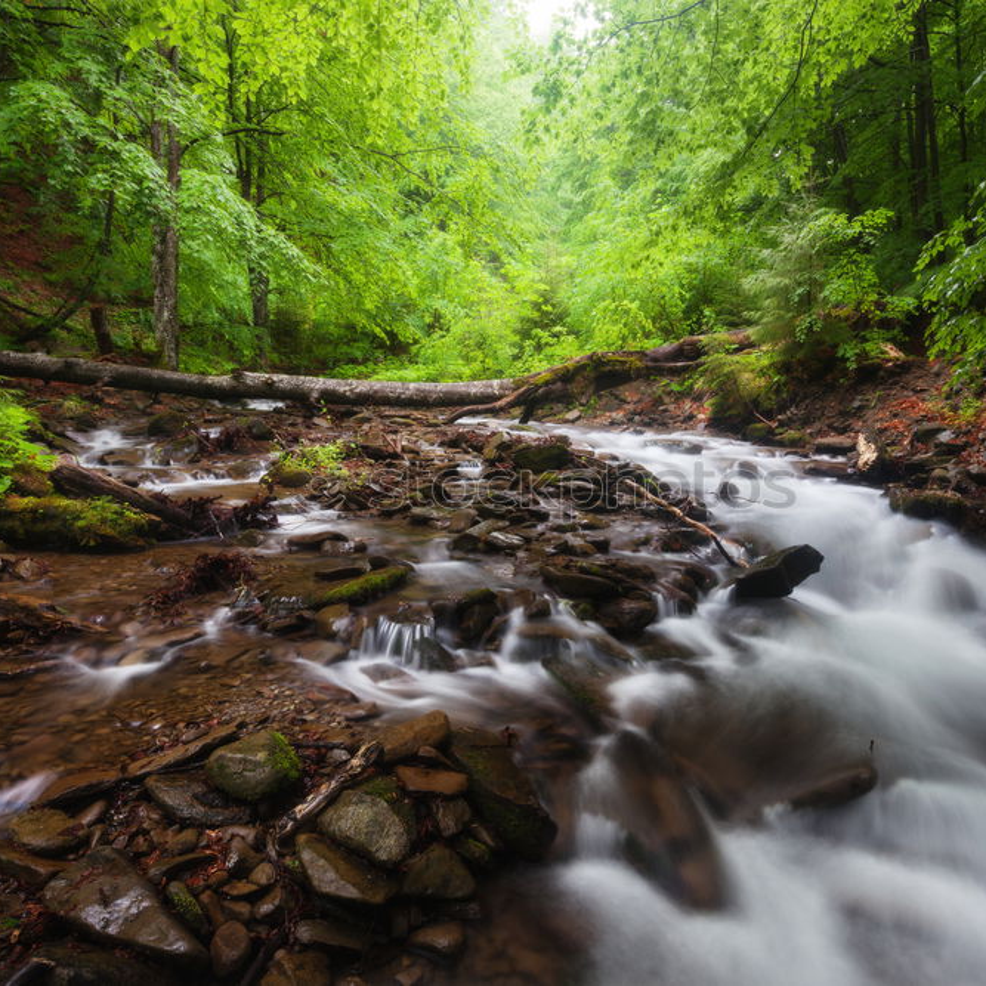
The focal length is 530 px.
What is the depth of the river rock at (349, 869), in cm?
173.5
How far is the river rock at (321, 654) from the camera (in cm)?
313.5
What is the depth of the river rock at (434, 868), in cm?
185.4
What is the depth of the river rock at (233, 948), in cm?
154.2
